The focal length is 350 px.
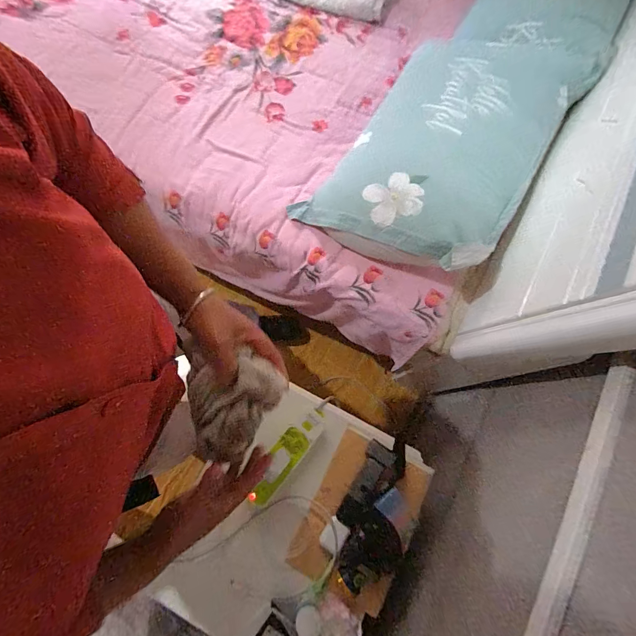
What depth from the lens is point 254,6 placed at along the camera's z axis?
1052 mm

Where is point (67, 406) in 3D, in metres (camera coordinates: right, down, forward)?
(-0.261, 0.092, 0.360)

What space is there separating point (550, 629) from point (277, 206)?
0.822m

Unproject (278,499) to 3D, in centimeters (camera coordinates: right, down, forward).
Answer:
(-7.6, 34.8, 67.5)

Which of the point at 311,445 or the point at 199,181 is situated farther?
the point at 199,181

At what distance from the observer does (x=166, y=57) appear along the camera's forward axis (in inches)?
38.72

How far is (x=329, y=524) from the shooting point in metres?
0.659

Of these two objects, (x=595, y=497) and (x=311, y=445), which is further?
(x=311, y=445)

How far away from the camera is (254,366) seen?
1.277 feet

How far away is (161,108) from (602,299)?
1.053m

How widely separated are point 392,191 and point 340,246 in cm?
16.9

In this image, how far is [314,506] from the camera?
673 mm

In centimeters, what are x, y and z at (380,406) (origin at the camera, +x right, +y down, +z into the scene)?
(21.6, 30.4, 121.5)

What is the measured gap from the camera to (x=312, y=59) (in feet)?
3.290

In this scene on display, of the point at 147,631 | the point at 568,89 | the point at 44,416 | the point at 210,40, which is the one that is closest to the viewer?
the point at 44,416

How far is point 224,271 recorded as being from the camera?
40.91 inches

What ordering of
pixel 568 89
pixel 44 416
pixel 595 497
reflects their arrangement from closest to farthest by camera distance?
pixel 44 416 → pixel 595 497 → pixel 568 89

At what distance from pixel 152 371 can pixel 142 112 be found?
84.2 cm

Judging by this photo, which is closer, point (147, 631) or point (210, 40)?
point (147, 631)

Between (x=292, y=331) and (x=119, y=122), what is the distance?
79.2 centimetres

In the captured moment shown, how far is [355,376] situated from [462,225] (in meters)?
0.723

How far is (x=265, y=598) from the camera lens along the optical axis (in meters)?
0.617

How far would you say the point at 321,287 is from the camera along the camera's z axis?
789 millimetres
